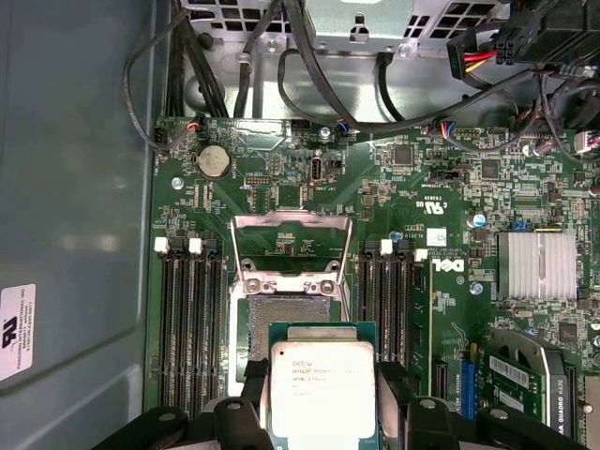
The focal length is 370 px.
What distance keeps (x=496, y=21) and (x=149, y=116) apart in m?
0.224

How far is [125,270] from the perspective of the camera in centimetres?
21.0

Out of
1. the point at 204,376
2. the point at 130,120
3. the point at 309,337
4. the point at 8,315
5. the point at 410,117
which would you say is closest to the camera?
the point at 8,315

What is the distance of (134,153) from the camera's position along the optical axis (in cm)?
21.8

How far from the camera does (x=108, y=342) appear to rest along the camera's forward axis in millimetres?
192

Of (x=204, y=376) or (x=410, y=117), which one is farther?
(x=410, y=117)

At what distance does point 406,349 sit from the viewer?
0.234 metres

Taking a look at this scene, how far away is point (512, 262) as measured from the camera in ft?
0.762

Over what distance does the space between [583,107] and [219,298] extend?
27.1 cm

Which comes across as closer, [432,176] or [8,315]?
[8,315]

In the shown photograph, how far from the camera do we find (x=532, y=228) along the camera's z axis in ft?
0.794

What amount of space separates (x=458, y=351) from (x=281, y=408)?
0.142 m

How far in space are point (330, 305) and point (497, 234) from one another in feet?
0.391

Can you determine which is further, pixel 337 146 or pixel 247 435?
pixel 337 146

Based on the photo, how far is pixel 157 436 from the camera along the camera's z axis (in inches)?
3.60

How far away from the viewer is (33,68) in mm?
129

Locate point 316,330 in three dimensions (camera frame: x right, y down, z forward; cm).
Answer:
(0.7, 4.3, 15.8)

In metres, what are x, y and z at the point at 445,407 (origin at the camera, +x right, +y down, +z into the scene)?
(0.041, 0.050, 0.105)

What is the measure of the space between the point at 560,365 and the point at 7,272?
229 millimetres

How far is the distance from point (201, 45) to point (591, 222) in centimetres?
29.1

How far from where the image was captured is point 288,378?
14.9 centimetres

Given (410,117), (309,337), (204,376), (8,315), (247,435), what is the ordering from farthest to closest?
(410,117), (204,376), (309,337), (8,315), (247,435)

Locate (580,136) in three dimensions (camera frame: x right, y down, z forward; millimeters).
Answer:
(186, -62, 242)
